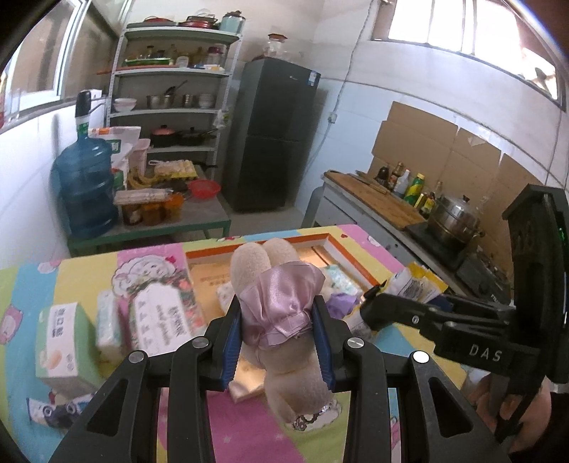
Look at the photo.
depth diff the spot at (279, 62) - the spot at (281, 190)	-91.2 centimetres
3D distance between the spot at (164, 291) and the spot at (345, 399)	25.4 centimetres
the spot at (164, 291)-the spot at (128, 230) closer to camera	The spot at (164, 291)
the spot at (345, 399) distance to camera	21.6 centimetres
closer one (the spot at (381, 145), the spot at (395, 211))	The spot at (395, 211)
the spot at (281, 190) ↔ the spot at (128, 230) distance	165.5 centimetres
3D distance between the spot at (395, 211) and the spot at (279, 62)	144.2 centimetres
